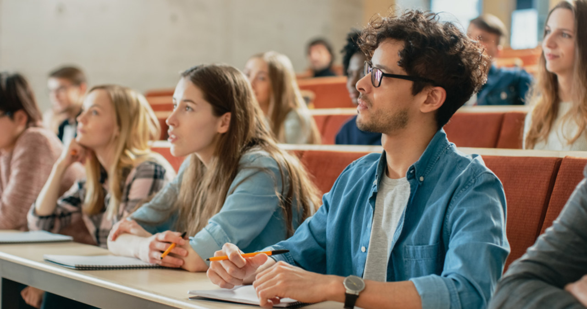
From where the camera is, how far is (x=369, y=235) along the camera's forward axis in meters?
1.24

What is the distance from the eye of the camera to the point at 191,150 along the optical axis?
1771mm

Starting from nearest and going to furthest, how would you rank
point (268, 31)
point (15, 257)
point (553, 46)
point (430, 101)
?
point (430, 101) < point (15, 257) < point (553, 46) < point (268, 31)

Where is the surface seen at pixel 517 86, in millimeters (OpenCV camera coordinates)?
(1279, -389, 3346)

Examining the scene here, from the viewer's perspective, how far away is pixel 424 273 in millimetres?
1133

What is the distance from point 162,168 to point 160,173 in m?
0.03

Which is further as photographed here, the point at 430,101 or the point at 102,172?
the point at 102,172

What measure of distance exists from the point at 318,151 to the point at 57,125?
2.94 meters

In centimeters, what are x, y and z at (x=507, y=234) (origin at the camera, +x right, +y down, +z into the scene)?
(52, 19, 143)

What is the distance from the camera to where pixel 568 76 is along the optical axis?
2148mm

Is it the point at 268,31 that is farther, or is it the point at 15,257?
the point at 268,31

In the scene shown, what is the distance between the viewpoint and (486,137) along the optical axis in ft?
7.95

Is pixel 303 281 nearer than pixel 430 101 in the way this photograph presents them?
Yes

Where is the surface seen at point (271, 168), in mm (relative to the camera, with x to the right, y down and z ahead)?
(-64, 41, 1675)

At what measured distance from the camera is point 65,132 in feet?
13.7

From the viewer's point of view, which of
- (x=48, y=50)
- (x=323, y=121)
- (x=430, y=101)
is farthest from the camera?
(x=48, y=50)

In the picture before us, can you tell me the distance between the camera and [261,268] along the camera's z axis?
121 cm

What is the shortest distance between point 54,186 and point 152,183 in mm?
469

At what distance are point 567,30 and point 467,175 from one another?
1.27 metres

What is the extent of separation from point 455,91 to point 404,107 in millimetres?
118

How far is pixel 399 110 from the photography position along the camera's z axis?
1233 millimetres

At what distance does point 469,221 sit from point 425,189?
15 cm

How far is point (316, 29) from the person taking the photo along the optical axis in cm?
798
